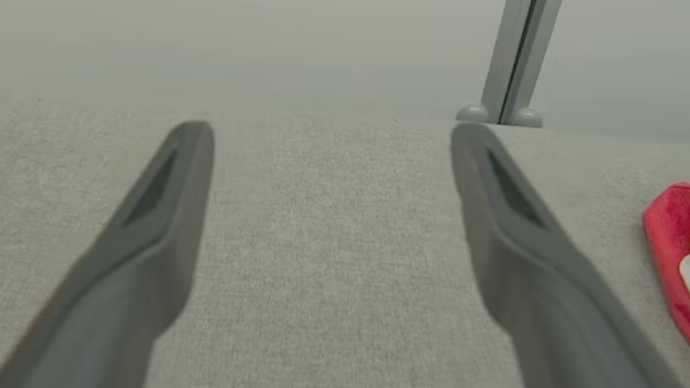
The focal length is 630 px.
sensor-to-point at (547, 99) distance (cm): 77.4
farther from viewpoint the point at (355, 29) vs the point at (669, 158): point at (355, 29)
depth to the point at (104, 99) (cm): 44.0
real distance the point at (390, 373) to the point at (104, 99) (cm): 29.4
deeper object, the point at (277, 176) vs the point at (390, 373): point at (277, 176)
depth of the point at (561, 17) (cm): 71.0
